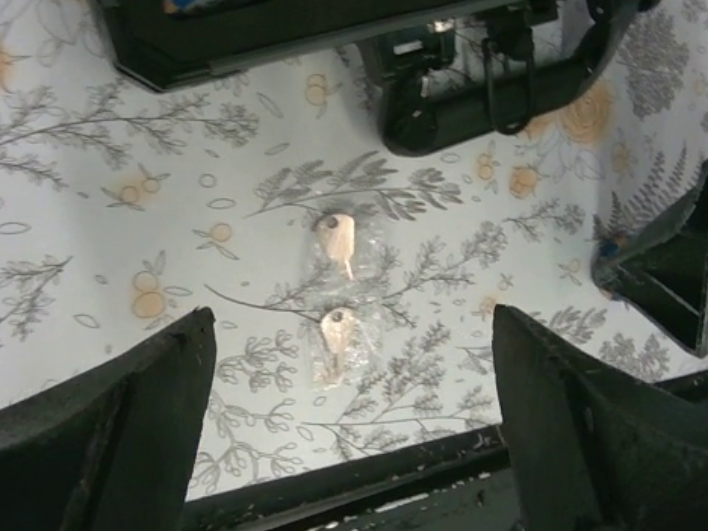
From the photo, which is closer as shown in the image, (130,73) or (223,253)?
(130,73)

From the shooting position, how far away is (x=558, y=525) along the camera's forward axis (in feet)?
0.334

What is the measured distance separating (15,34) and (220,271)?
0.117 meters

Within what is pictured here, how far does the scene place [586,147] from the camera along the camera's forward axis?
1.091ft

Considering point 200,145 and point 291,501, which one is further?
point 291,501

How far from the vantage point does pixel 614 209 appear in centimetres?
35.2

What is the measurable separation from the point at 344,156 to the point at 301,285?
62 millimetres

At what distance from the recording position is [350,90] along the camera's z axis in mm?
266

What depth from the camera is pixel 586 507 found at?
8.9 centimetres

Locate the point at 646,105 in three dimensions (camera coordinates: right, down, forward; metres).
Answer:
(0.175, -0.096, 0.347)

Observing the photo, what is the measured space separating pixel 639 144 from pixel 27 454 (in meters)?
0.364

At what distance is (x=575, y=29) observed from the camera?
0.313 meters

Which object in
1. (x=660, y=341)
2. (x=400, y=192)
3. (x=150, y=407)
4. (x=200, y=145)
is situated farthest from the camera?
(x=660, y=341)

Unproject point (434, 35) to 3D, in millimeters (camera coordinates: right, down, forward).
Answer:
(31, -88, 224)

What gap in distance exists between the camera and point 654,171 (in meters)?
0.360

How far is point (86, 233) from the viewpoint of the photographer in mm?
232

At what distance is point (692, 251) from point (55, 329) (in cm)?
28.4
